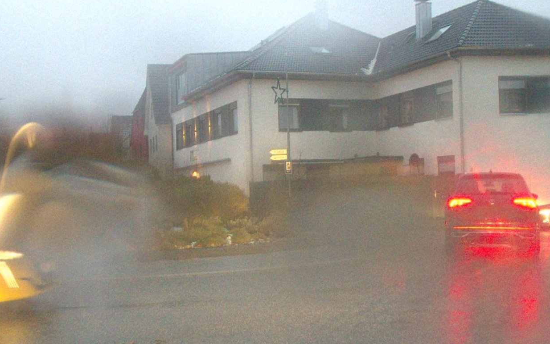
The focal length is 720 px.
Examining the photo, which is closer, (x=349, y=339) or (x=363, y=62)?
(x=349, y=339)

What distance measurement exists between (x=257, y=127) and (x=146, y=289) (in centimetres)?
2876

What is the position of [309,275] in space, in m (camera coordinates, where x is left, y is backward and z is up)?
(-0.53, -11.30, -1.55)

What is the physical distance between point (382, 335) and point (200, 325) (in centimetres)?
190

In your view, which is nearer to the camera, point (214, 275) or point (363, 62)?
point (214, 275)

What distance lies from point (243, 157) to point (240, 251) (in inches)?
969

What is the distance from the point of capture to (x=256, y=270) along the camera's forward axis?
38.7 feet

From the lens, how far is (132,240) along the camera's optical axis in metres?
13.9

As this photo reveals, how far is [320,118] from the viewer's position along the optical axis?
40008 mm

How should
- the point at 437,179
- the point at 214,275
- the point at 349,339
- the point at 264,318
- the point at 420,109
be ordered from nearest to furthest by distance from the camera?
the point at 349,339 < the point at 264,318 < the point at 214,275 < the point at 437,179 < the point at 420,109

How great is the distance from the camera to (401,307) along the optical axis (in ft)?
28.3

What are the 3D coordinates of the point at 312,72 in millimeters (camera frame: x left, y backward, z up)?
(-2025, -39529, 5151)

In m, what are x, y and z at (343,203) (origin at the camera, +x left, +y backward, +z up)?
(-3.22, -34.30, -1.41)

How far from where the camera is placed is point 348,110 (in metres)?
41.0

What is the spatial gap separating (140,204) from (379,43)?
103 feet

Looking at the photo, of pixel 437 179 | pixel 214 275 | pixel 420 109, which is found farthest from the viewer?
pixel 420 109

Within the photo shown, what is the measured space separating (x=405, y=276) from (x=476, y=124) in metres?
24.2

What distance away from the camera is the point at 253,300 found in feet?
30.3

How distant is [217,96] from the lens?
4251 centimetres

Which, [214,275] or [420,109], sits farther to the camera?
[420,109]

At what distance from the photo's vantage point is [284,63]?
130 feet

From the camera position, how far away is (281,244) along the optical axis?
15.4m

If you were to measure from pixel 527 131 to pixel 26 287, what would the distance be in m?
29.9
